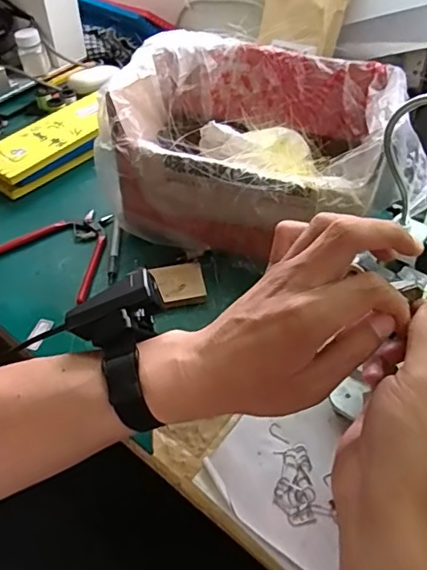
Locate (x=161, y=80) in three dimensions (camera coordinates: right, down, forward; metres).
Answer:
(-0.058, -0.232, 0.572)

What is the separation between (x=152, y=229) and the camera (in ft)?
1.889

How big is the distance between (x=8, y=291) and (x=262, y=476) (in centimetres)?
31.1

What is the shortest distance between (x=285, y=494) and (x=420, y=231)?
247mm

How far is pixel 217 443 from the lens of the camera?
440 mm

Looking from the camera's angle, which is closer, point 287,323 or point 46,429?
point 287,323

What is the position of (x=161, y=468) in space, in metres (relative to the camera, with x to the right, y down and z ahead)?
(-0.041, 0.142, 0.432)

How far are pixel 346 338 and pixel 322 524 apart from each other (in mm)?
152

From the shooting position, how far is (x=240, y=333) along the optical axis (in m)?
0.349

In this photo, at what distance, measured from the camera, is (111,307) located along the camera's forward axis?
390 millimetres

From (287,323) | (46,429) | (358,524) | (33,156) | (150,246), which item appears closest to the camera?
(358,524)

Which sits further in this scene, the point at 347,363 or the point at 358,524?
the point at 347,363

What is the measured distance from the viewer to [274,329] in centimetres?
32.6

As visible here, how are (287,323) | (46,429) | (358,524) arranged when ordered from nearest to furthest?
(358,524), (287,323), (46,429)

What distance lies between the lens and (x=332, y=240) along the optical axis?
1.064 ft

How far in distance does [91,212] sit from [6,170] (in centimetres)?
12.1

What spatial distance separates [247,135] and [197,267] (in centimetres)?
16.2

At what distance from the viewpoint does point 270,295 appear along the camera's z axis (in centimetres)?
34.4

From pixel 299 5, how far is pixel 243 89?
0.731 ft

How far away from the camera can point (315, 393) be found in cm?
33.5

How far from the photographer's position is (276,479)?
42.0 centimetres

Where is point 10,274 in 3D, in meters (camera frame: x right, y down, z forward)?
(-0.217, -0.014, 0.564)

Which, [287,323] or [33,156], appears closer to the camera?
[287,323]
